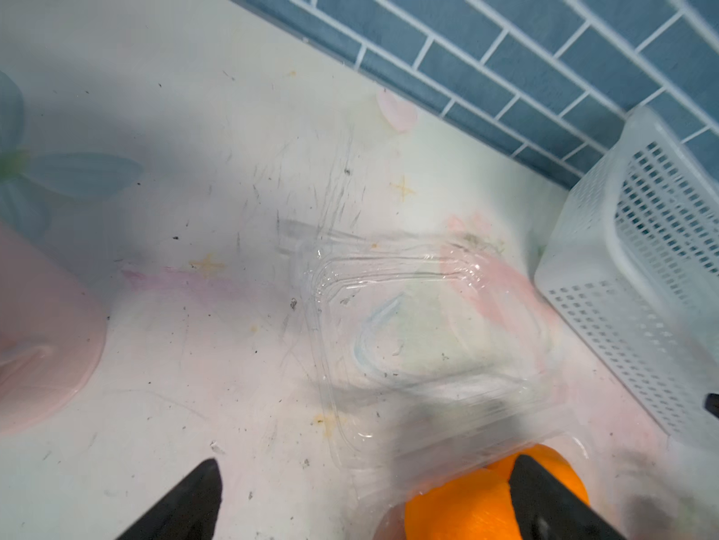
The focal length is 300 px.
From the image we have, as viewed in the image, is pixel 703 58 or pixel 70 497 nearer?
pixel 70 497

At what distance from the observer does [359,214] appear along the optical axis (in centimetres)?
28.6

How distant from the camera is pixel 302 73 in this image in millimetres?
318

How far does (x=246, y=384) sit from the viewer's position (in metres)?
0.20

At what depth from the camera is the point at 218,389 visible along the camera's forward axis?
0.20 metres

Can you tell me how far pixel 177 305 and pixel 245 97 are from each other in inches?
7.23

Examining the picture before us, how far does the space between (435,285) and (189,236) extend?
0.21 meters

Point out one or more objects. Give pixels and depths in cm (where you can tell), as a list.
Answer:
- lid [415, 327]: 26.8 cm
- pink cup [5, 327]

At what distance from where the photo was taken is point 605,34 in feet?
1.02

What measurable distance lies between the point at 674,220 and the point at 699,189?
4.6 cm

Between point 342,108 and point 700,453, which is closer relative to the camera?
point 342,108

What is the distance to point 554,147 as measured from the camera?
0.42 m

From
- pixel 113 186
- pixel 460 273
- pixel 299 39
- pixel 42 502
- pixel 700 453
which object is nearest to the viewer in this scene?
pixel 42 502

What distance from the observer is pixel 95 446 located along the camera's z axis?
166 mm

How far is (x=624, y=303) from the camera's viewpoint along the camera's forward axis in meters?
0.27

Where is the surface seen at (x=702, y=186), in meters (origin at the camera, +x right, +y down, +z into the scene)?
(0.442, -0.100, 0.386)

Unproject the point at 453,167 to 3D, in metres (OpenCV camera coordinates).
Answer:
(0.111, -0.111, 0.360)

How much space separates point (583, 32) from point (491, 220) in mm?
188
